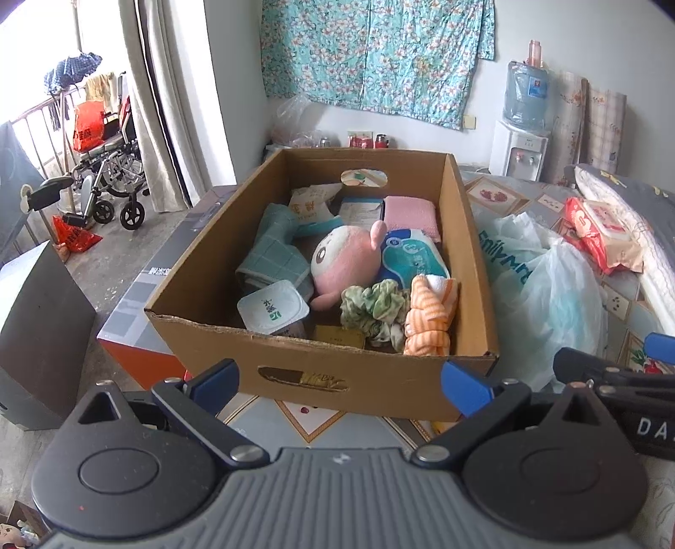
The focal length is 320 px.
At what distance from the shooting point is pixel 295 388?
0.947 ft

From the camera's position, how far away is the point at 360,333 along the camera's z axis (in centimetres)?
33.5

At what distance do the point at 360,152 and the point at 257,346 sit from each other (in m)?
0.397

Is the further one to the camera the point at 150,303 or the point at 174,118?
the point at 174,118

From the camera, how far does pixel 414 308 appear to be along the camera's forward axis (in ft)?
1.007

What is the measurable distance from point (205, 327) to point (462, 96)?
190.9cm

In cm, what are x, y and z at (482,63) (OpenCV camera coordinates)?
(80.7, -129.3, 134.7)

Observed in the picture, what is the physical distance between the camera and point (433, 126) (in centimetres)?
171.1

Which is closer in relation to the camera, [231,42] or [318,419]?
[318,419]

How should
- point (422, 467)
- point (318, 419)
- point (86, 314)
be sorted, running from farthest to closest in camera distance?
1. point (86, 314)
2. point (318, 419)
3. point (422, 467)

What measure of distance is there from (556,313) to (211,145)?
5.690ft

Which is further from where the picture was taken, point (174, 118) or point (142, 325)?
point (174, 118)

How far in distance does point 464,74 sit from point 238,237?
5.779 ft

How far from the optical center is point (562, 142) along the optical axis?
139.1cm

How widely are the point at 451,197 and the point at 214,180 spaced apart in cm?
161.0

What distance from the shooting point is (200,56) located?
1121 millimetres

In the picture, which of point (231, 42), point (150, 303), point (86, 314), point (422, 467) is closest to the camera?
point (422, 467)

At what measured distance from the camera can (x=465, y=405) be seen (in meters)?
0.109

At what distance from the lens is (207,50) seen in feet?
3.605

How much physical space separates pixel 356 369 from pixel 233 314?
0.664ft

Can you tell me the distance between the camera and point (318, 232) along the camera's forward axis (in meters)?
0.478

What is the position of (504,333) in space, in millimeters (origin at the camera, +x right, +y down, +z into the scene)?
(156, 42, 273)

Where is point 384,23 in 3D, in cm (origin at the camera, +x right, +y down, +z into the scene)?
(24.1, -149.0, 130.2)
